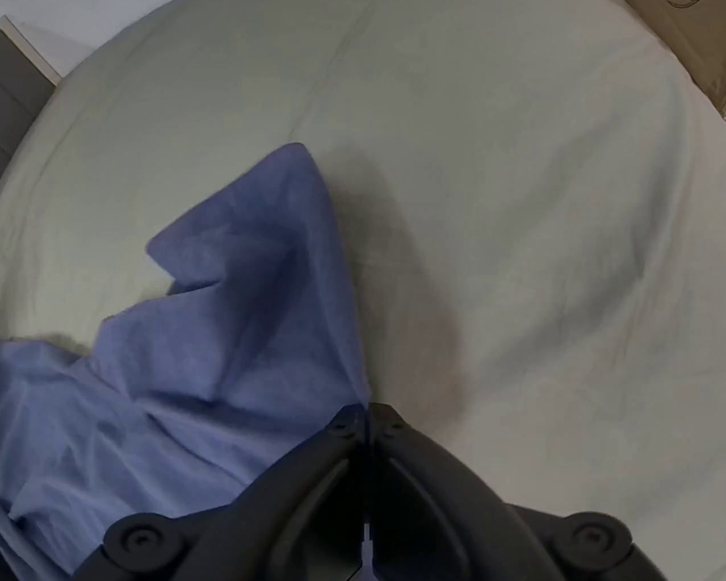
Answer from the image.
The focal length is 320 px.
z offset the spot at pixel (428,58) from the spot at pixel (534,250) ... 0.057 metres.
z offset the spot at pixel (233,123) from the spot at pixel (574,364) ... 0.093 metres.
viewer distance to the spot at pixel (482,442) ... 0.128 metres.
